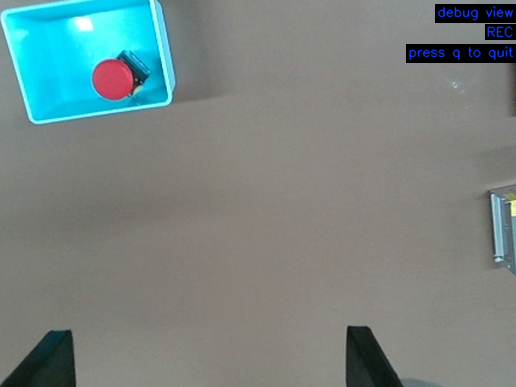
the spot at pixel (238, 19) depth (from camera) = 0.474 metres
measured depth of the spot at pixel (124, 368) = 0.629 metres
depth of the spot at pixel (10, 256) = 0.568 metres
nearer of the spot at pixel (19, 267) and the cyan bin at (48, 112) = the cyan bin at (48, 112)
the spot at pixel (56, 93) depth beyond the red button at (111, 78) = 0.065 metres
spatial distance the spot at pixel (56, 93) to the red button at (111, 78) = 0.103 metres
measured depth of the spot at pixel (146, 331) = 0.608 metres
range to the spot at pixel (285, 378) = 0.636 metres
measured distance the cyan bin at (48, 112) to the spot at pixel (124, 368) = 0.363 metres
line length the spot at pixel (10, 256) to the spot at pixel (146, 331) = 0.196 metres
